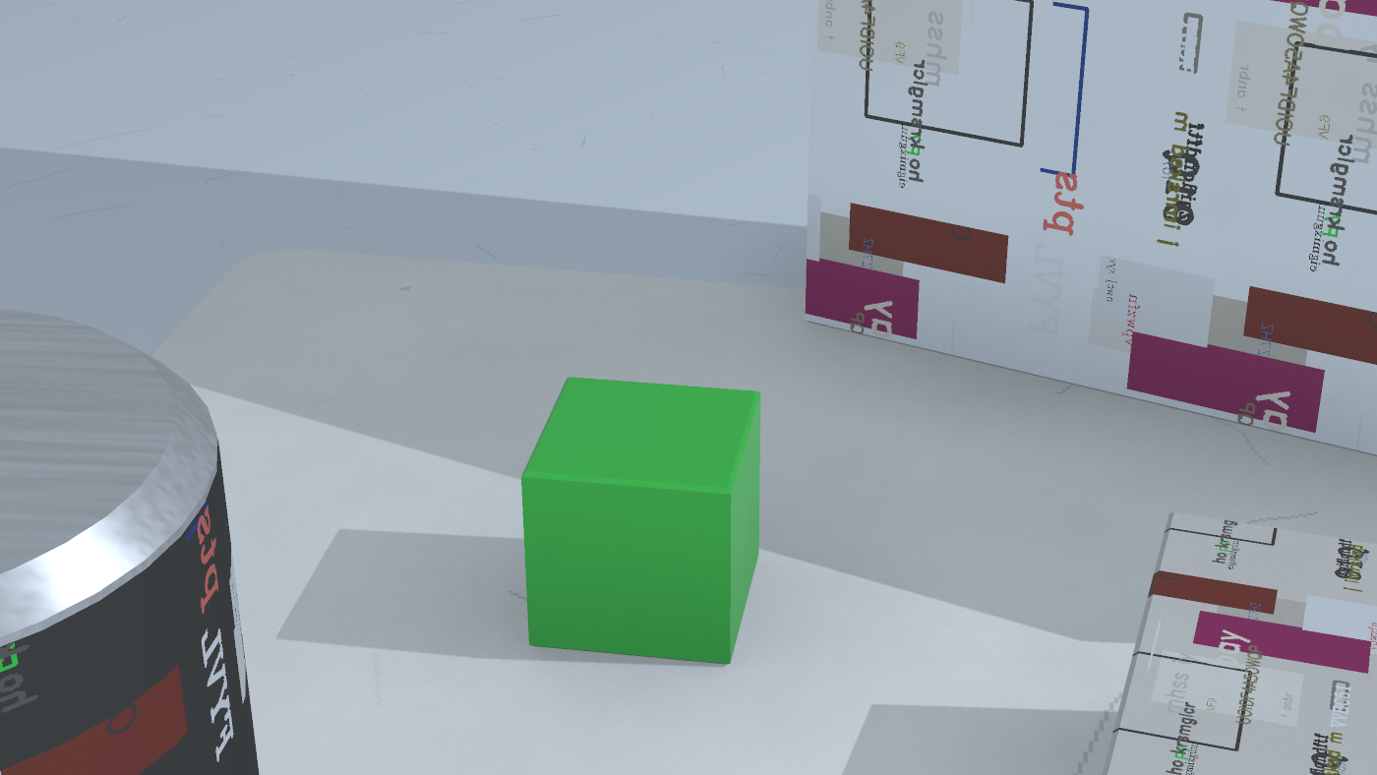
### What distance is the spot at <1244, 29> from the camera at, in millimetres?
420

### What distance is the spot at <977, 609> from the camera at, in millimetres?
397

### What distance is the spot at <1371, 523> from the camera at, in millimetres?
422

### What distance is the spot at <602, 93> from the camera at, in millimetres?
627

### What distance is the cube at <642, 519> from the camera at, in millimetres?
370

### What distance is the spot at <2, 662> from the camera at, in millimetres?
206

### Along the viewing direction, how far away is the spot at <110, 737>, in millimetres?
219

